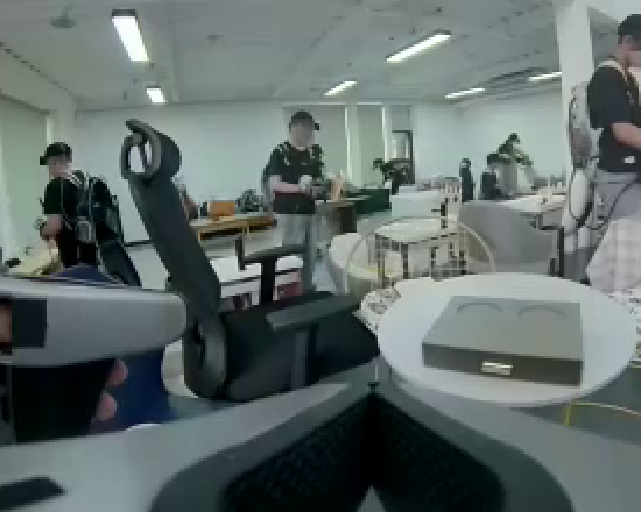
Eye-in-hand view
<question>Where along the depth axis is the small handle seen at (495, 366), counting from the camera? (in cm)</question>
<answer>46.1 cm.</answer>
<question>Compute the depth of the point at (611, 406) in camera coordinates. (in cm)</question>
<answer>100.6 cm.</answer>
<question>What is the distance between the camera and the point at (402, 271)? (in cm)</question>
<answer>228.0 cm.</answer>
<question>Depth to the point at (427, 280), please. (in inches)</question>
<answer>47.6 in.</answer>
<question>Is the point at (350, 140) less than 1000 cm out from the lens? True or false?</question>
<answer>True.</answer>
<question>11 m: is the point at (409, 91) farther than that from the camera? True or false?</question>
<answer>False.</answer>
